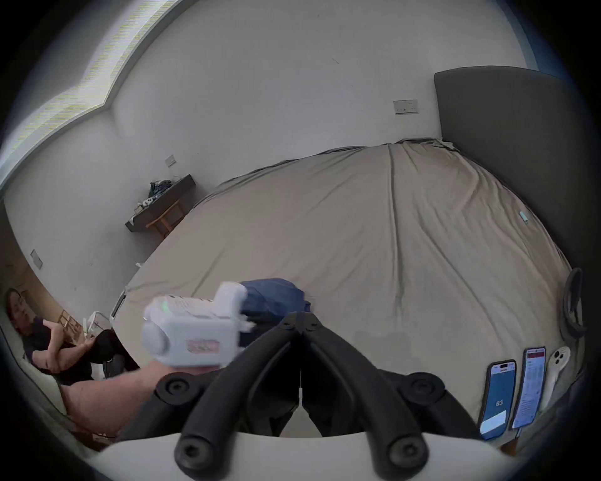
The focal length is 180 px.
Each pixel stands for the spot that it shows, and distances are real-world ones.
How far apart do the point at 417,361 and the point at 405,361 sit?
2.1 cm

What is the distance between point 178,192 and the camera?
145.0cm

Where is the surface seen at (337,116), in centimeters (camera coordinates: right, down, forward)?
(25.3, -85.0, 101.4)

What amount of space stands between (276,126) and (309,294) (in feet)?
4.065

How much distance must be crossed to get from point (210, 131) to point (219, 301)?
5.202ft

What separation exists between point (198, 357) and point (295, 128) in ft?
4.475

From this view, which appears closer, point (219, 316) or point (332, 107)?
point (219, 316)

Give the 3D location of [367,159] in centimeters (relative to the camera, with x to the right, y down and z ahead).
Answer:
(37.6, -45.4, 88.2)

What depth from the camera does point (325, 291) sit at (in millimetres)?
380

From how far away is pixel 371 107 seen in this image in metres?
0.909

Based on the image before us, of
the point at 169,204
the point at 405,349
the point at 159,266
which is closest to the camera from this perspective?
the point at 405,349

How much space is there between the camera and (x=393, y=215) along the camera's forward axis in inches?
18.75

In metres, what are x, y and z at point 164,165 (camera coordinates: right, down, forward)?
(-1.554, -0.865, 1.521)

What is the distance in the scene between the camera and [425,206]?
464 mm

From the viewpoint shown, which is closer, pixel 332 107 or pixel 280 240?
pixel 280 240

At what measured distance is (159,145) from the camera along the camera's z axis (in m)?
1.345

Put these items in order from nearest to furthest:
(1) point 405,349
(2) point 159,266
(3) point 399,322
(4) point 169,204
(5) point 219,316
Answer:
(5) point 219,316 < (1) point 405,349 < (3) point 399,322 < (2) point 159,266 < (4) point 169,204

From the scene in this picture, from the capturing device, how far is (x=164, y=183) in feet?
5.076

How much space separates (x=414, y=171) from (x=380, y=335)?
703 millimetres

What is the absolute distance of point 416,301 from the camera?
0.287 meters

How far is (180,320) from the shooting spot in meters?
0.152

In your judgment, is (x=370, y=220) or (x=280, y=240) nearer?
(x=370, y=220)

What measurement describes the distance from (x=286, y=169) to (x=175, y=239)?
0.878 metres
